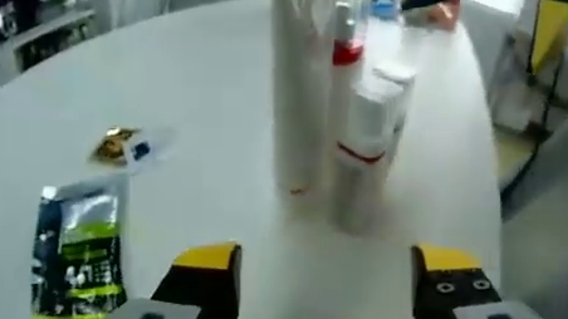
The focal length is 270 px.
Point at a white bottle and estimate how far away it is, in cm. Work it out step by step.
Pixel: (360, 156)
Endpoints: (335, 147), (384, 158)
Apparent size = √((384 − 335)² + (158 − 147)²) = 50 px
Actual size ≈ 3.2 cm
Distance = focal length × actual size ÷ apparent size = 270 × 3.2 ÷ 50 = 17.3 cm
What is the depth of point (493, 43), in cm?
187.8
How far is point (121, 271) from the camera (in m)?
0.14
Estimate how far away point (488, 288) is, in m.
0.06
